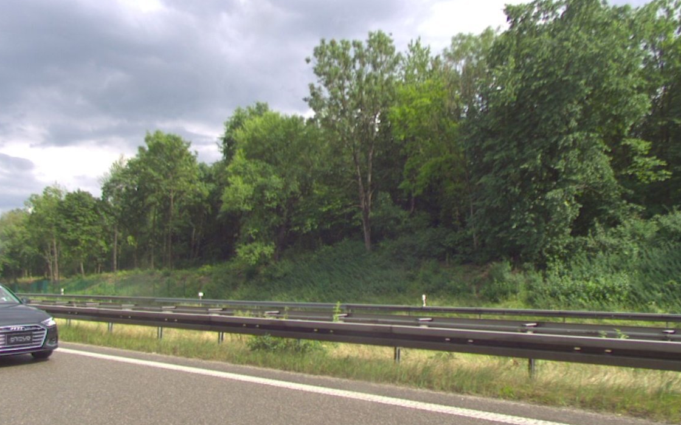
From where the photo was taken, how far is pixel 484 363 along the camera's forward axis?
9.44 m

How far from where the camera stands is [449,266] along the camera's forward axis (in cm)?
3902

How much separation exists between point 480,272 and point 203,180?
48.2 metres

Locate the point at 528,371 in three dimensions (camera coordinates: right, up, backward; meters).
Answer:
(2.41, -1.99, -7.80)

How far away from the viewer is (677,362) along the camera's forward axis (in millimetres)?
6370

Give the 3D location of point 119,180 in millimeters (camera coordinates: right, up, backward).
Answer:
(-28272, 3995, -76576)

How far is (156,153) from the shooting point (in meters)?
65.1

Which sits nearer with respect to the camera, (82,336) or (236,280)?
(82,336)

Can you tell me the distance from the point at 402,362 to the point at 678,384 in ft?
13.3

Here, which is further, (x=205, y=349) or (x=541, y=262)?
(x=541, y=262)

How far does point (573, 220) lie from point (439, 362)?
25.7 metres

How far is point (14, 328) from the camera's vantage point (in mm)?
10536

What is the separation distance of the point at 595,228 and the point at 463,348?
30611 millimetres

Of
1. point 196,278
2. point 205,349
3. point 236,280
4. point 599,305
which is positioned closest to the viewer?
point 205,349

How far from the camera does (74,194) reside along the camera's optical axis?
76.5 m

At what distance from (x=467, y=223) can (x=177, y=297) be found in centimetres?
2655

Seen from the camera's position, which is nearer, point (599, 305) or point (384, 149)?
point (599, 305)

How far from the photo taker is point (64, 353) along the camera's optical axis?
11.5 m

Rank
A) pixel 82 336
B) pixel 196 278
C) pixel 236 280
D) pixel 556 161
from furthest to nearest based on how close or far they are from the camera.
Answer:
1. pixel 196 278
2. pixel 236 280
3. pixel 556 161
4. pixel 82 336

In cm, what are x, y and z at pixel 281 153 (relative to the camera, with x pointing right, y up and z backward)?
(-458, 438, -4692)

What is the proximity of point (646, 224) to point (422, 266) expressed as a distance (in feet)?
41.5

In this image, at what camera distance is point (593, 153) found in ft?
110

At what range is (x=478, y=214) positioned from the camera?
35.5 m
